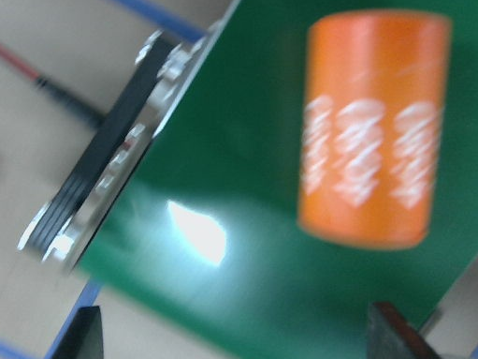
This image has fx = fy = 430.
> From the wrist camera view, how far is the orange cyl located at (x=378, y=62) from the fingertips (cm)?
10.3
